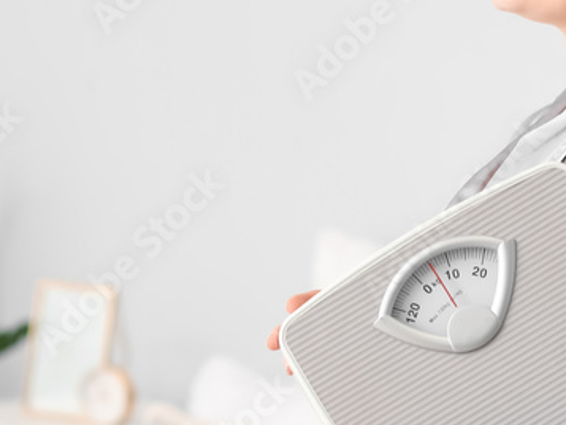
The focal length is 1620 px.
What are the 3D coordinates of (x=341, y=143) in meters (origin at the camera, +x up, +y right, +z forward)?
(0.12, 0.10, 2.85)

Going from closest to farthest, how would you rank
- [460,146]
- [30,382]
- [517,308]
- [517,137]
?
[517,308], [517,137], [460,146], [30,382]

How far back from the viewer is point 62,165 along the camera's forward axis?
11.3 ft

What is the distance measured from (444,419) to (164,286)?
2.23 metres

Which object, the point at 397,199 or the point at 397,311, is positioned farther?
the point at 397,199

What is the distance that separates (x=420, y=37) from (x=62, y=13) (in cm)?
99

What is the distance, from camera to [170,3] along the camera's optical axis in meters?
3.18

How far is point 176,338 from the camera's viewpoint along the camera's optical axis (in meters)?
3.19

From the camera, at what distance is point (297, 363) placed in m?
1.02

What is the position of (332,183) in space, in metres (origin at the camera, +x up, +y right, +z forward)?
(0.05, 0.09, 2.86)

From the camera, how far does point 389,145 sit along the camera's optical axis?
277 centimetres

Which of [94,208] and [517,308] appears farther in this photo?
[94,208]

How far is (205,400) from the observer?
9.05 feet

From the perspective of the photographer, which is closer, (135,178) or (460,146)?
(460,146)

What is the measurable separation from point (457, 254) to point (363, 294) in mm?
64

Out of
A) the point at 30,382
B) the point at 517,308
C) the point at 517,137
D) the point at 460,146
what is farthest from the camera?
the point at 30,382

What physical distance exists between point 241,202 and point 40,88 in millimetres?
663

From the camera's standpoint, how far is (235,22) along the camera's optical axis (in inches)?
120

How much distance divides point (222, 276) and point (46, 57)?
703 millimetres

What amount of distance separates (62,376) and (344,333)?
7.15 ft

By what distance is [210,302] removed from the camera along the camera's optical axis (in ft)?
10.2

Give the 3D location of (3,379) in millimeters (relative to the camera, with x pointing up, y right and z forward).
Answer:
(-374, -624, 3610)

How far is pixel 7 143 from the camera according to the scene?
140 inches
